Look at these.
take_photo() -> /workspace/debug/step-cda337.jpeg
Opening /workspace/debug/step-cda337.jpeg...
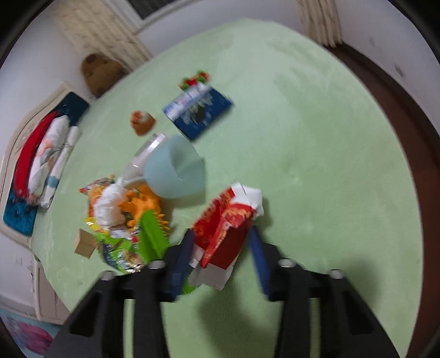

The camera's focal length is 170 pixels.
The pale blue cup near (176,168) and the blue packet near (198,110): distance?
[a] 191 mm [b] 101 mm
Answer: b
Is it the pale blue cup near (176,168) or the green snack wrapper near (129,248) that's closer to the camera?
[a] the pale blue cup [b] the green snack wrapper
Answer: b
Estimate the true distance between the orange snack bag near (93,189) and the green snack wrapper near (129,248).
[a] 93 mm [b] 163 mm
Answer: b
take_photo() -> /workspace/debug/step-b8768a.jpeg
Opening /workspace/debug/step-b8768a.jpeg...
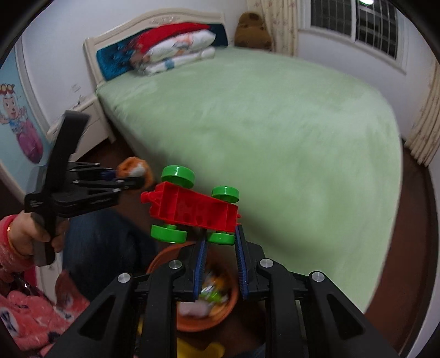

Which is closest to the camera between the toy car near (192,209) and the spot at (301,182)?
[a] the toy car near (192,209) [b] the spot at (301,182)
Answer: a
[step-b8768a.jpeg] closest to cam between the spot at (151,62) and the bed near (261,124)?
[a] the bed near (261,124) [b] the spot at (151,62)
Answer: a
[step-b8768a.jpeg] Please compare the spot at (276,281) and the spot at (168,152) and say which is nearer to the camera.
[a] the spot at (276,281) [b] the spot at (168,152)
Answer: a
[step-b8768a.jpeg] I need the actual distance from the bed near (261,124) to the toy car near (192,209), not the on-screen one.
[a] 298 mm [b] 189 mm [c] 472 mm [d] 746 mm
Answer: a
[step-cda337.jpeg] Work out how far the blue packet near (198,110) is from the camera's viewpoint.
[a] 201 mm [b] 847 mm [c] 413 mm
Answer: a
